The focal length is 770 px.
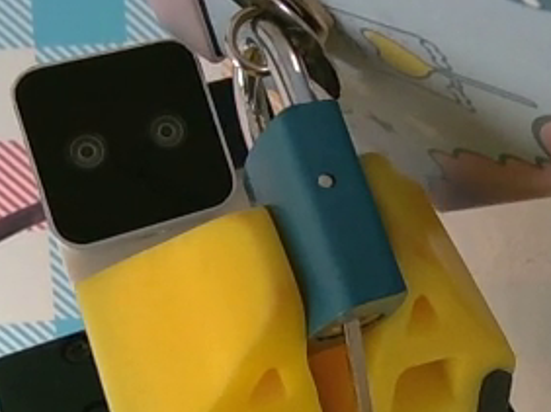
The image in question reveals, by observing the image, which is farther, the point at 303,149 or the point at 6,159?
the point at 6,159

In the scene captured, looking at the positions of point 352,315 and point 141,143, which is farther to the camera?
point 141,143

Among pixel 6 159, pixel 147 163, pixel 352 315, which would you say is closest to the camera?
pixel 352 315

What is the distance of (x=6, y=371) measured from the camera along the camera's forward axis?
0.157 meters

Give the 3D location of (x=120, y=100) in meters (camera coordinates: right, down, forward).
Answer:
(-0.034, -0.024, 0.179)

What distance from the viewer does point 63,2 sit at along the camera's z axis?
768 millimetres

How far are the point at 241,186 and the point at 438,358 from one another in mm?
93

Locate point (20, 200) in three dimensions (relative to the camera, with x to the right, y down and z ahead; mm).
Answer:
(-241, -6, 768)

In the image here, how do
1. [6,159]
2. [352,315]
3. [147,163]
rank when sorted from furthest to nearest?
[6,159], [147,163], [352,315]

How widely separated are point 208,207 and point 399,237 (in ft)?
0.299

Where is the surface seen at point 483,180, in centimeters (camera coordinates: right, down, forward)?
(3.7, -0.5, 13.2)

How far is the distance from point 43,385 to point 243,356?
8.2 cm

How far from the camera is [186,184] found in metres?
0.179

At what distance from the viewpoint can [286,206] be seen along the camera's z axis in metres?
0.093

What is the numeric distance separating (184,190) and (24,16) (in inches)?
25.71

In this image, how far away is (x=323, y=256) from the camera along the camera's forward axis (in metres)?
0.086

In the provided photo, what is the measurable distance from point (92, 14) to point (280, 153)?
720 mm

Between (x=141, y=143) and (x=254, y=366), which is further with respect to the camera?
(x=141, y=143)

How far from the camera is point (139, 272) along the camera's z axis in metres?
0.101

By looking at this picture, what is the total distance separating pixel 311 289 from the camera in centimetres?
8.7

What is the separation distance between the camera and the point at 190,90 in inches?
7.15

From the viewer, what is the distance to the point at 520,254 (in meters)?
0.366
